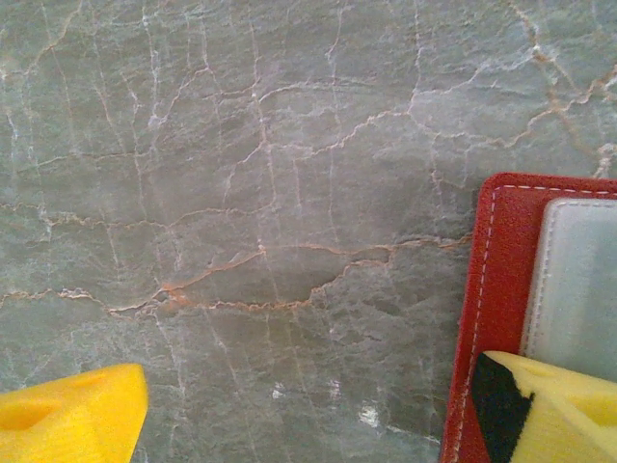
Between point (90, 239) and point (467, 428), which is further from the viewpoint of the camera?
point (90, 239)

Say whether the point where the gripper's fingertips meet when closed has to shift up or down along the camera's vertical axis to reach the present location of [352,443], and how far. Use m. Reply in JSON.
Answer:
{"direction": "down", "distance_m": 0.026}

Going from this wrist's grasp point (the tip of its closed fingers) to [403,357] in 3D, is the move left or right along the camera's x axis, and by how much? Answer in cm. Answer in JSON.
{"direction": "right", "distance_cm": 2.6}

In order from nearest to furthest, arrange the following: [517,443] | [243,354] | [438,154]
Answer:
[517,443] < [438,154] < [243,354]

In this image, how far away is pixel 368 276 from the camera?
0.104m

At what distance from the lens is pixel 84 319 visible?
0.135 m

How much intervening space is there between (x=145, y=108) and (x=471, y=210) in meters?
0.103

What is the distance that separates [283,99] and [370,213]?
41mm

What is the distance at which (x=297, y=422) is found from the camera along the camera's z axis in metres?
0.113

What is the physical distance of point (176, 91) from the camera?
118 mm

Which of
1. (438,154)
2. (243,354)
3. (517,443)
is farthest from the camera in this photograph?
(243,354)

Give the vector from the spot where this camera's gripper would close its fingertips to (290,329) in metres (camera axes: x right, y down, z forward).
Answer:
(-0.005, -0.006, 0.018)

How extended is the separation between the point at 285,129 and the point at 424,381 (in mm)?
79

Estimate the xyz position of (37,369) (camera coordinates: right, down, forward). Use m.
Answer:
(-0.102, 0.053, 0.144)

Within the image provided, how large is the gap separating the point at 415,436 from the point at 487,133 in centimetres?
8.2

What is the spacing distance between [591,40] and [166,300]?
13.4 centimetres

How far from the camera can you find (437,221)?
98mm

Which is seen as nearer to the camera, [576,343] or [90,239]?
[576,343]

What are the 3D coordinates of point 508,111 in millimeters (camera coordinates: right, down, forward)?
(50, -29, 91)

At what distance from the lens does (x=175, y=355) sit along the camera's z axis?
124 millimetres

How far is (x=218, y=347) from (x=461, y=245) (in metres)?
0.078

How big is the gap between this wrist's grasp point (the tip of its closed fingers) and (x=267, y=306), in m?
0.027

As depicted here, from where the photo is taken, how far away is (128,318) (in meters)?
0.129

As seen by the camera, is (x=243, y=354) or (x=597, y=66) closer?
(x=597, y=66)

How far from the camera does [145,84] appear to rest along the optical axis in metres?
0.121

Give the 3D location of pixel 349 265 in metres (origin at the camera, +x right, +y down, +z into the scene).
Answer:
(0.013, 0.009, 0.105)

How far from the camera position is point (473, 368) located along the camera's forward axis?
95 mm
